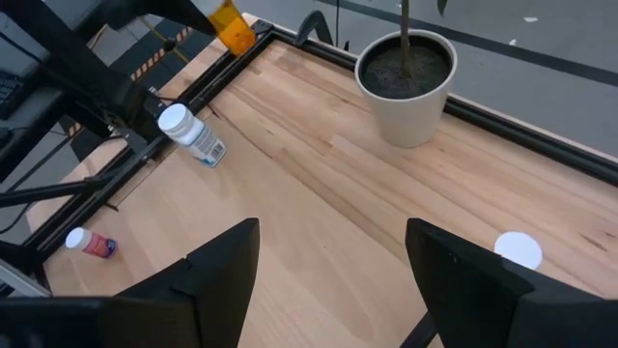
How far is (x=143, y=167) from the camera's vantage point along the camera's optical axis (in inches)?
27.42

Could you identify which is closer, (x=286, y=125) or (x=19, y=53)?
(x=286, y=125)

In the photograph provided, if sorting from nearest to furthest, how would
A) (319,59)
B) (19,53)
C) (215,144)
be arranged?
(215,144)
(319,59)
(19,53)

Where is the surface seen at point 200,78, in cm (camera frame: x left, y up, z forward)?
(25.8, 24.0, 77.0)

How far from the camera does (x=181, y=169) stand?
443 millimetres

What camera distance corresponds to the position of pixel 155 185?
445mm

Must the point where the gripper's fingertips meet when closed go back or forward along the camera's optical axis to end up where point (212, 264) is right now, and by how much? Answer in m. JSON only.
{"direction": "back", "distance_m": 0.038}

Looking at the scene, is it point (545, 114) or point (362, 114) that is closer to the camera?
point (362, 114)

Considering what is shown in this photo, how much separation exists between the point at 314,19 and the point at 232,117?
0.927ft

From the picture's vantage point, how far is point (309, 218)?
1.126 ft

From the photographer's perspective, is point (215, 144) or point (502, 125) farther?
point (502, 125)

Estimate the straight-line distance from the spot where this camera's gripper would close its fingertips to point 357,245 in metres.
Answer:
0.214

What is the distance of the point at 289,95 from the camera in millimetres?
666

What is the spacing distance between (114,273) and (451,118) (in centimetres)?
66.5

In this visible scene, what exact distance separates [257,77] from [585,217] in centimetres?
63.9

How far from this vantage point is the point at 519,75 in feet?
4.895

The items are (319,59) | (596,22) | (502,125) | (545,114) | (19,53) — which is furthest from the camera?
(596,22)

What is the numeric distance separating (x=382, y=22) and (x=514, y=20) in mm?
726

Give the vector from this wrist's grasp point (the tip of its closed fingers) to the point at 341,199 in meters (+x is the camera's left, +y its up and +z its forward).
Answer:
(-0.048, -0.019, 0.402)

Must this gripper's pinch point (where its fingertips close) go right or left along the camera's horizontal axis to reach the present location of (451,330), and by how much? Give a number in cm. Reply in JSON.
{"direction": "right", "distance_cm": 2.7}

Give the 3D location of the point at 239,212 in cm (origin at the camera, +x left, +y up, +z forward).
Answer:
(7.8, -4.3, 37.7)

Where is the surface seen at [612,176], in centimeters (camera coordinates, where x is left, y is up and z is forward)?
(-39.3, 0.0, 39.7)

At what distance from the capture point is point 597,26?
1.487 m

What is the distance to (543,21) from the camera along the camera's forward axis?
1.597 metres

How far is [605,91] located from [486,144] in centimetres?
135.5

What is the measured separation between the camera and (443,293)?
0.084m

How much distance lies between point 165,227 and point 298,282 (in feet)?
0.651
